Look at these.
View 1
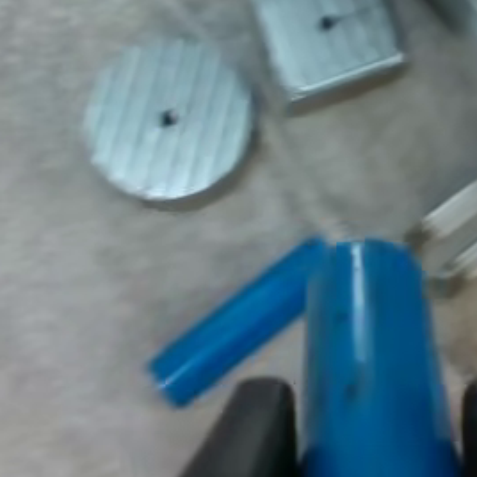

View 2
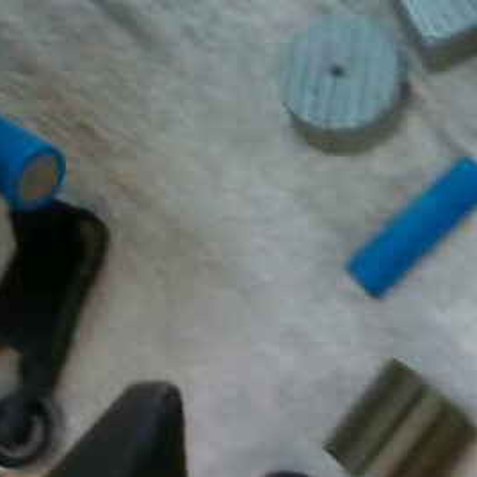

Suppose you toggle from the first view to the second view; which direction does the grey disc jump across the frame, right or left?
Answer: Right.
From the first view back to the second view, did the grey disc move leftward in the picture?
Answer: No.
